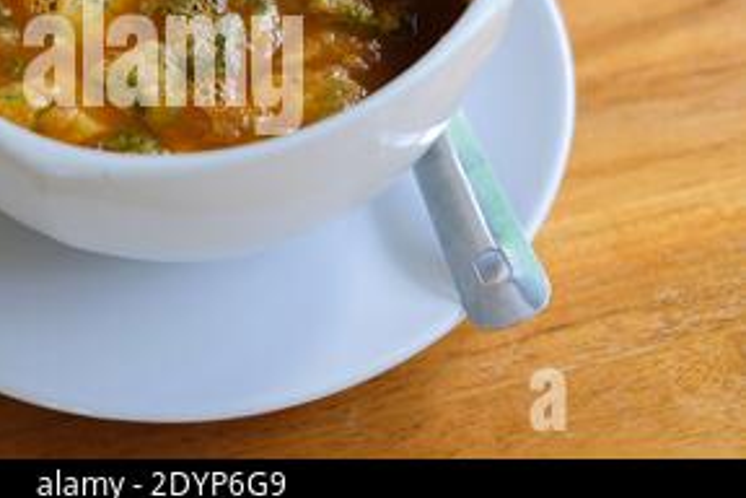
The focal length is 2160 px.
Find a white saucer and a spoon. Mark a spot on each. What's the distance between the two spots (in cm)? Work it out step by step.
White saucer: at (123, 302), depth ~ 54.2 cm
Spoon: at (480, 232), depth ~ 53.7 cm
Offset across the image ~ 9.1 cm
Depth offset = 54.2 - 53.7 = 0.5 cm
Straight-line distance = sqrt(offset across the image**2 + depth offset**2) = sqrt(9.1**2 + 0.5**2) = 9.1 cm
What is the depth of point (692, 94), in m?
0.611
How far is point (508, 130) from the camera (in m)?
0.573
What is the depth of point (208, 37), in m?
0.562
